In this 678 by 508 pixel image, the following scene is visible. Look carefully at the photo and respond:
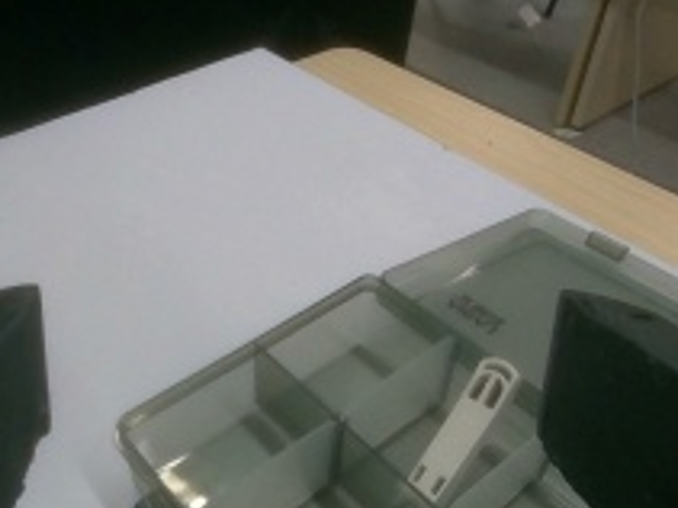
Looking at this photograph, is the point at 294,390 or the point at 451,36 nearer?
the point at 294,390

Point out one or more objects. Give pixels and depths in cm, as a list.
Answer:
- white strip (464, 429): 26.0 cm

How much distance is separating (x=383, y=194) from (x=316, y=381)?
15.2 centimetres

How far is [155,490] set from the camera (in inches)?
8.78

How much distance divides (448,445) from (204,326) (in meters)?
0.133

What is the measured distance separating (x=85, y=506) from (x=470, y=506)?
14.2 cm

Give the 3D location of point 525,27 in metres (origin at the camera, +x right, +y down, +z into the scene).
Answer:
(0.547, -0.680, 2.236)

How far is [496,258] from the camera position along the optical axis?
37.4 cm

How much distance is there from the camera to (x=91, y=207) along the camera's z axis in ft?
1.312

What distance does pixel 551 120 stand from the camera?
1813 millimetres

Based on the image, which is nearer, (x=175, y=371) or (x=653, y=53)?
(x=175, y=371)

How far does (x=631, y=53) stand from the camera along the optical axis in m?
1.720

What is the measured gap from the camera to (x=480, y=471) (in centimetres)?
28.1

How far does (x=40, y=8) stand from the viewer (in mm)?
746

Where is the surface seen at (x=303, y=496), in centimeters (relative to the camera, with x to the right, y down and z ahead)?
(-1.4, 9.1, 26.0)

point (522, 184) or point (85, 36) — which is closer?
point (522, 184)

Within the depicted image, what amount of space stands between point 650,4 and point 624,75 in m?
0.228

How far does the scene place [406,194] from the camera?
1.407 ft
